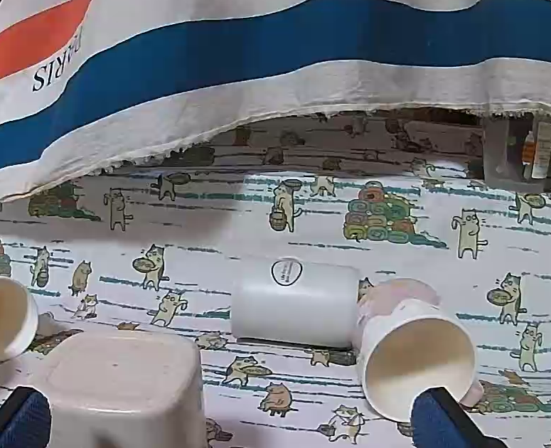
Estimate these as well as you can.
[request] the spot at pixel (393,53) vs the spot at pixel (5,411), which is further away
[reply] the spot at pixel (393,53)
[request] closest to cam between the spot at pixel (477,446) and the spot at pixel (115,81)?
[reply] the spot at pixel (477,446)
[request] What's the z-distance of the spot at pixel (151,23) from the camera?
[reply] 35.2 cm
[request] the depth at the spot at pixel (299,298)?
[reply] 37.3 cm
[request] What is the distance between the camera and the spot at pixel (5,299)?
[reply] 34.8 cm
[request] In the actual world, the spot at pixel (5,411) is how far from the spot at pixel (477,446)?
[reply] 10.9 cm
